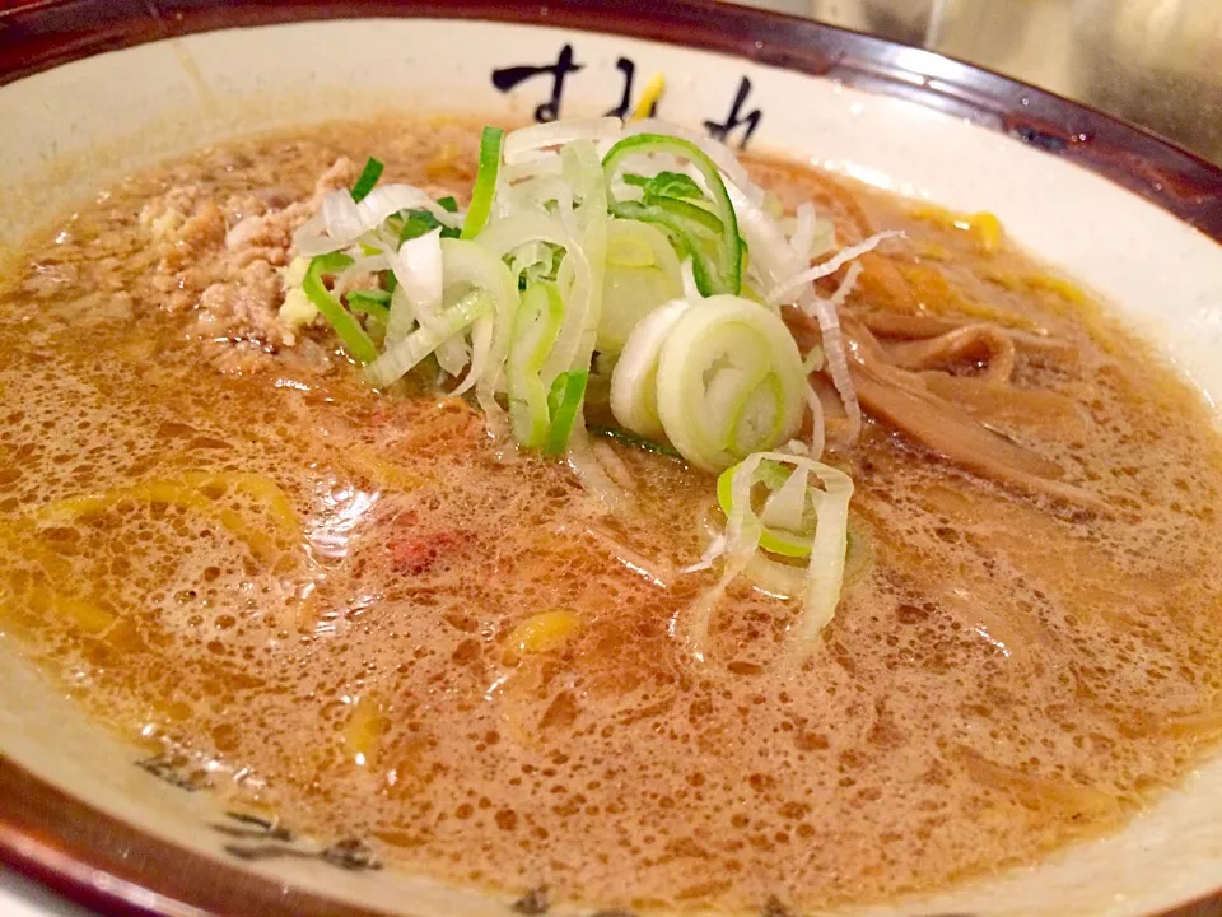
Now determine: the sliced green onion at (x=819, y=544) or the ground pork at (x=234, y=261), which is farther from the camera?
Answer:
ground pork
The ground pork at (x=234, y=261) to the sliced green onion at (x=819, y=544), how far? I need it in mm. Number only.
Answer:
100
